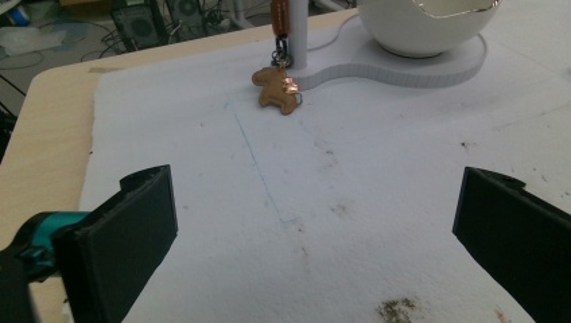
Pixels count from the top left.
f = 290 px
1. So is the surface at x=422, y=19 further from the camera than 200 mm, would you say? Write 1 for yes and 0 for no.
1
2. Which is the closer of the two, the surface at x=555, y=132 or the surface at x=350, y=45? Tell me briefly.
That would be the surface at x=555, y=132.
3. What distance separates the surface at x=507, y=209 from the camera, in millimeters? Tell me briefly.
I'd say 75 mm.
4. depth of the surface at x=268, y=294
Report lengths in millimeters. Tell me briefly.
173 mm from the camera.
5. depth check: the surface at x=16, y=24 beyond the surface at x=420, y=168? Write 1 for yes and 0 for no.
1
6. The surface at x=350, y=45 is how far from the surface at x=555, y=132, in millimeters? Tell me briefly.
Looks like 210 mm.
